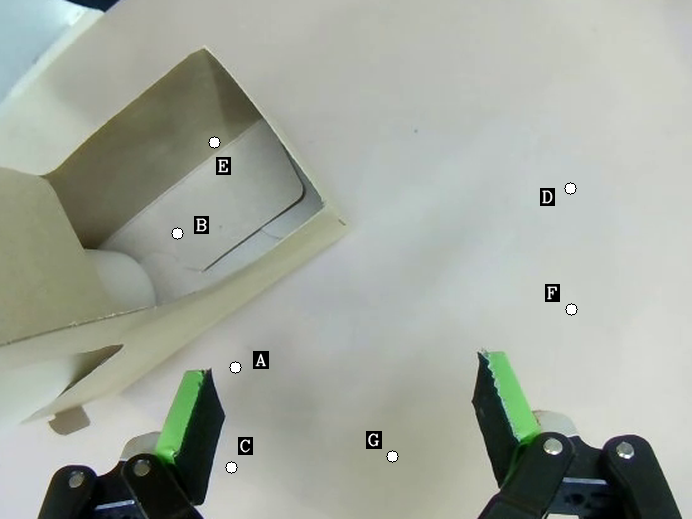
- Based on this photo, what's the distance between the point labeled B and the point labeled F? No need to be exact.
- 23 cm
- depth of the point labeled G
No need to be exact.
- 23 cm
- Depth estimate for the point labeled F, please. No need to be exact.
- 23 cm
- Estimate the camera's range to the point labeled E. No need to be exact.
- 25 cm
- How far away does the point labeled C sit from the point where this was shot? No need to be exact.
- 25 cm
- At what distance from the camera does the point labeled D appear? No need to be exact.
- 23 cm
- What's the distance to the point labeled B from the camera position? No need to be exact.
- 26 cm
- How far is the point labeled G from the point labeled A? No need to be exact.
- 10 cm
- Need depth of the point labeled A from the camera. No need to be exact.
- 25 cm
